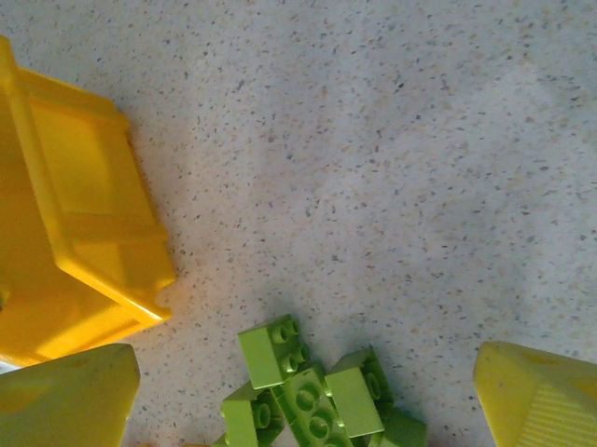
lateral delta fingertips to the green legos at (309, 391)
Answer in a sentence. Measured sideways from the fingers, the position of the green legos at (309, 391) is 0.4 cm right.
What's the approach distance from the fingertips to the green legos at (309, 391)? Answer in a sentence. The approach-axis offset between the TCP and the green legos at (309, 391) is 7.5 cm.
Which direction, up or down in its own view, must the hand go to point right at the green legos at (309, 391)? Answer in a sentence. From the wrist cam's viewpoint, getting the tool on the green legos at (309, 391) means going down.
